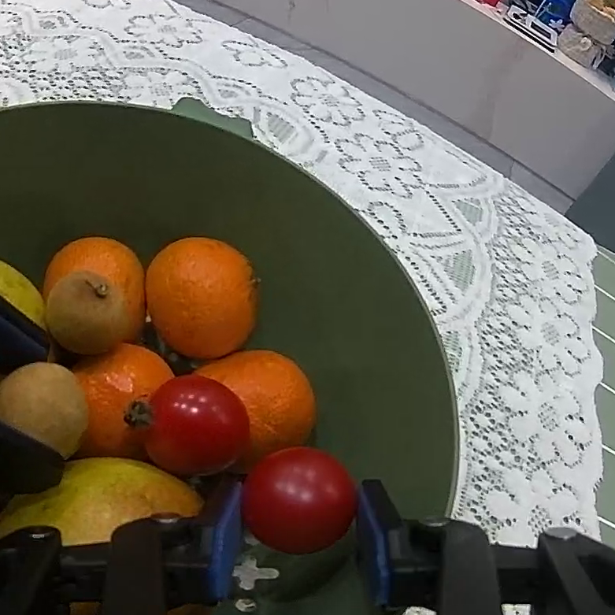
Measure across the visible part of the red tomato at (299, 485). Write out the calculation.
Actual span ≈ 2.7 cm
Edge pixels: (299, 447), (299, 553)
Span in pixels = 553 - 447 = 106 px
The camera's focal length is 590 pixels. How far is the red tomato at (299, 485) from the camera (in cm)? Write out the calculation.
Distance = focal length × actual span / span in pixels = 590 × 2.7 / 106 = 15.0 cm
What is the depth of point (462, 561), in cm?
8.7
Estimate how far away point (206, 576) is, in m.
0.098
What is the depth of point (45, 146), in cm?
18.6
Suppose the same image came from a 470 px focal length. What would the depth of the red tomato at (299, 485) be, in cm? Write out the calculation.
Distance = focal length × actual span / span in pixels = 470 × 2.7 / 106 = 12.0 cm
